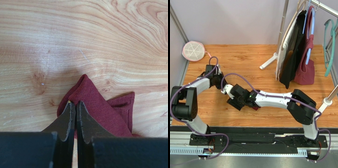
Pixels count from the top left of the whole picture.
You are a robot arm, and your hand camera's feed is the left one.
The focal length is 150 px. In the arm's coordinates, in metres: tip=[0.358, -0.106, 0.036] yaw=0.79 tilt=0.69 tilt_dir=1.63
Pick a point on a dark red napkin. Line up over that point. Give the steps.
Dark red napkin: pixel (101, 105)
Where the gripper would land: (64, 94)
Error right in the image ≈ 0.047 m
Error up in the image ≈ -0.021 m
Image right, in the arm's axes = (cos(yaw), sin(yaw)) = (cos(0.79), sin(0.79)) = (0.704, 0.710)
Image up, in the arm's axes = (-sin(yaw), cos(yaw)) = (-0.710, 0.704)
Move = error right * image right + error up * image up = 0.047 * (0.704, 0.710) + (-0.021) * (-0.710, 0.704) = (0.048, 0.019) m
Target = tip + move = (0.358, -0.106) + (0.048, 0.019) = (0.406, -0.087) m
Length of the move = sqrt(0.048^2 + 0.019^2) = 0.052 m
Already lined up (within 0.02 m)? 0.052 >= 0.02, so no
